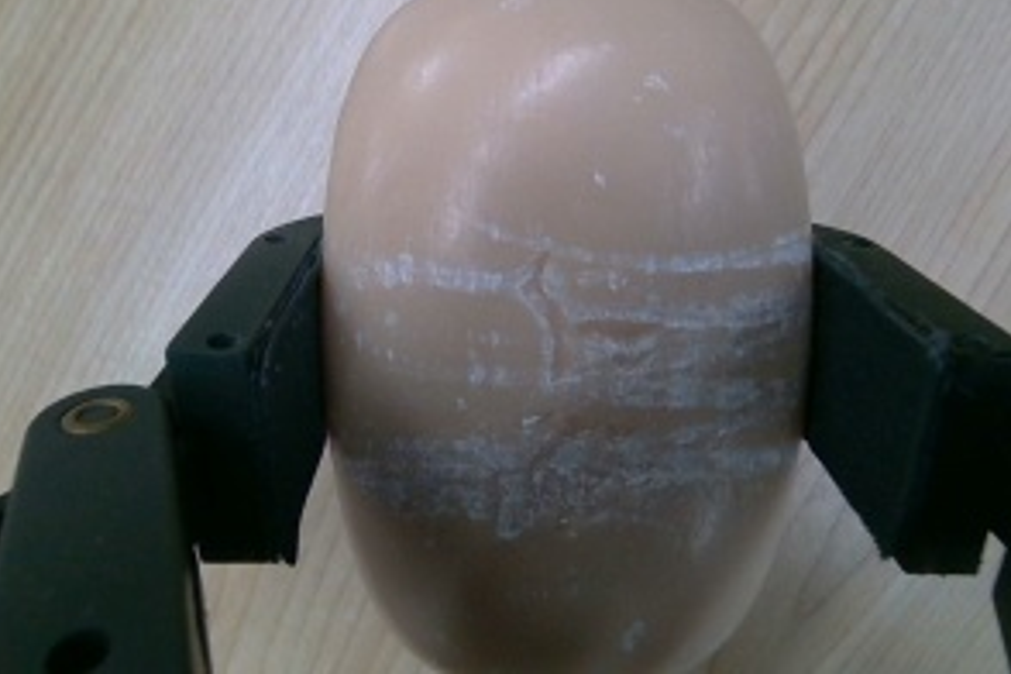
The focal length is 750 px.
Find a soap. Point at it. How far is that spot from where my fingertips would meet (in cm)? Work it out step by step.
Where the fingertips would meet: pixel (548, 275), depth ≈ 11.2 cm
Soap: pixel (569, 221), depth ≈ 6.9 cm
Ahead = object depth - fingertip depth = 6.9 - 11.2 = -4.3 cm
Right of the fingertips ≈ -0.2 cm
Down from the fingertips ≈ -0.6 cm
Distance = sqrt(ahead^2 + right^2 + down^2) = sqrt((-4.3)^2 + (-0.2)^2 + (-0.6)^2) = 4.3 cm
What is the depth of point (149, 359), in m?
0.15
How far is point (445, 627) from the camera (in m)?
0.08
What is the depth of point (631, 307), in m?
0.07
